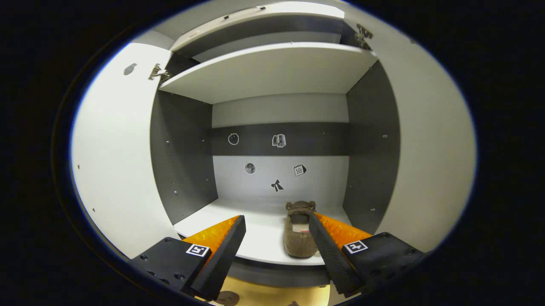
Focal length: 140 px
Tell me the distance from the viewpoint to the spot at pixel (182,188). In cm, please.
33.1 cm
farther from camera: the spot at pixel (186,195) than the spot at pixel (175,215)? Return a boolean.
True
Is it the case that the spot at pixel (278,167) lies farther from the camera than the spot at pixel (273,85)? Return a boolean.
True
